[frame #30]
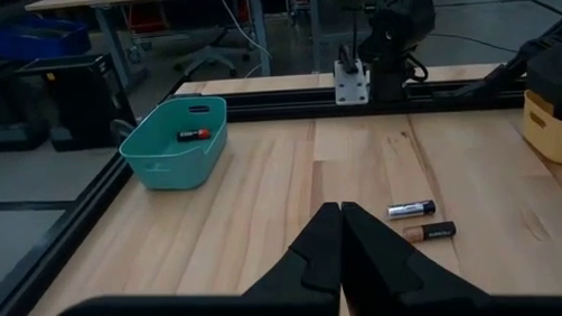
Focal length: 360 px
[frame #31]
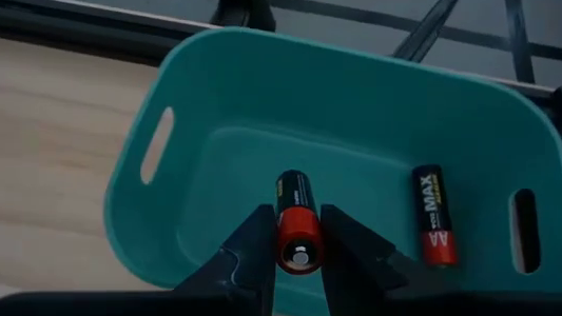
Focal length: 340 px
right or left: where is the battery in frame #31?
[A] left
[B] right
B
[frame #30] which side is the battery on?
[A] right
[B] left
A
